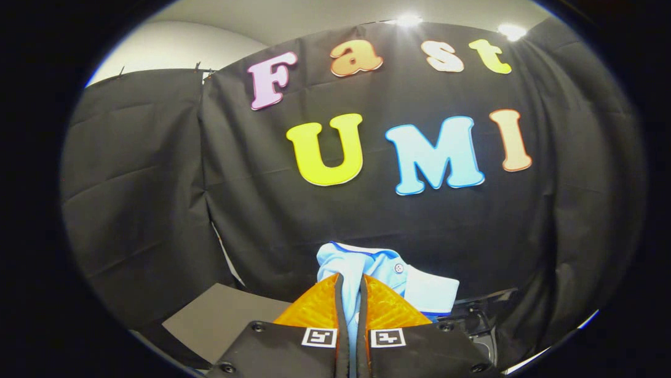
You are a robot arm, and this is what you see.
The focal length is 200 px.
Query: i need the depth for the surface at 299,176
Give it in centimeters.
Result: Looks like 86.7 cm.
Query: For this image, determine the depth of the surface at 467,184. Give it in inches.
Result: It's 26.5 in away.
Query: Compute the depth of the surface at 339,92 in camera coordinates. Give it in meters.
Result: It's roughly 0.784 m from the lens.
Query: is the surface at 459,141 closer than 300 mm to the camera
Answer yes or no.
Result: no
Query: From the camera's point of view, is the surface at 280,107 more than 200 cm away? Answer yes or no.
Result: no
